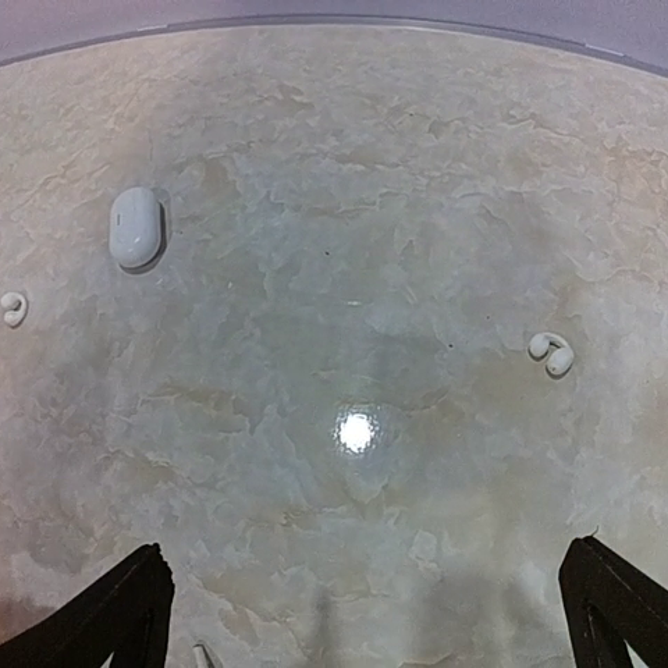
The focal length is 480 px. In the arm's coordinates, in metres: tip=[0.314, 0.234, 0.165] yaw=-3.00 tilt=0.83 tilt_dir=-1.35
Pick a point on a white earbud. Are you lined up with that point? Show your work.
White earbud: pixel (543, 341)
Spot straight below the gripper: (389, 541)
Gap right in the image ~ 0.094 m
Gap up in the image ~ 0.108 m
Image right, in the arm's axes = (cos(yaw), sin(yaw)) = (cos(-3.00), sin(-3.00)) = (-0.990, -0.141)
Image up, in the arm's axes = (-sin(yaw), cos(yaw)) = (0.141, -0.990)
Move = gap right * image right + gap up * image up = 0.094 * (-0.990, -0.141) + 0.108 * (0.141, -0.990) = (-0.078, -0.120) m
Goal = tip + move = (0.314, 0.234) + (-0.078, -0.120) = (0.236, 0.114) m
Distance to move = sqrt((-0.078)**2 + (-0.120)**2) = 0.143 m
Lined up (within 0.02 m)? 0.143 >= 0.02, so no
